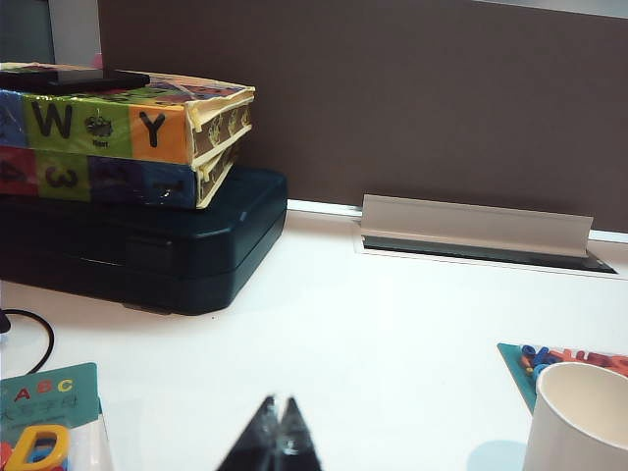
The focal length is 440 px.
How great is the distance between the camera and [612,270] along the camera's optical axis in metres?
0.661

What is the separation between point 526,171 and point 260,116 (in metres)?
0.433

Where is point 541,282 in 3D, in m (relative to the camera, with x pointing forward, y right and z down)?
(0.601, 0.293, 0.061)

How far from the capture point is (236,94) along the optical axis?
0.559m

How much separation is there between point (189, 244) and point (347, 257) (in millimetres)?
253

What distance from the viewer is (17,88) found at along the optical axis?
1.379 feet

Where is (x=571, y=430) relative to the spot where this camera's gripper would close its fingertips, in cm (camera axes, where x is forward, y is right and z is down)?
(14.4, 14.3, 6.6)

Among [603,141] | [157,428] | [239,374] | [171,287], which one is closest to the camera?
[157,428]

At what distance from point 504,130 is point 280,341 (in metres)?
0.497

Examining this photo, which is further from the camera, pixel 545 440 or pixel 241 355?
pixel 241 355

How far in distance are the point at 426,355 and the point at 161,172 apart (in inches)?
12.32

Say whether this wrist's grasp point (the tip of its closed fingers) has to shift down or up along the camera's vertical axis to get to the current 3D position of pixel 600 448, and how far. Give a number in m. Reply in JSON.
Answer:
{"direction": "down", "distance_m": 0.072}

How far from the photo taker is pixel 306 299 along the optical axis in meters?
0.496

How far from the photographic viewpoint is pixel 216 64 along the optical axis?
663mm

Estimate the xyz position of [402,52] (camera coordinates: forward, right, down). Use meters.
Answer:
(0.650, 0.117, -0.268)

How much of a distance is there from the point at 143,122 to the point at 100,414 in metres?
0.249

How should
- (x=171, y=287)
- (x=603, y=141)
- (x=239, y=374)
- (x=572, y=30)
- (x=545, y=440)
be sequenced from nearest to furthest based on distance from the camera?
1. (x=545, y=440)
2. (x=239, y=374)
3. (x=171, y=287)
4. (x=572, y=30)
5. (x=603, y=141)

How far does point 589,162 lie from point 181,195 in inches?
24.71

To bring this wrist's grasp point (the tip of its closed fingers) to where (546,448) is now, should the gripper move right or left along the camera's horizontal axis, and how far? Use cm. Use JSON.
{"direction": "right", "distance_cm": 13.9}

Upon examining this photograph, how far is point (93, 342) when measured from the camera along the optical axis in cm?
39.3

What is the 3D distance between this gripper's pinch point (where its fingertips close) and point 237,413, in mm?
264

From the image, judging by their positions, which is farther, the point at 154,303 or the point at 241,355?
the point at 154,303

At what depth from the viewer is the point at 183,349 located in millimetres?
396

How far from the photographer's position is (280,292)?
0.505m

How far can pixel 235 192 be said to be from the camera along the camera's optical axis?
0.534 meters

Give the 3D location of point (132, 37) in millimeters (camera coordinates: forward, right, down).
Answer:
(652, -276, -290)
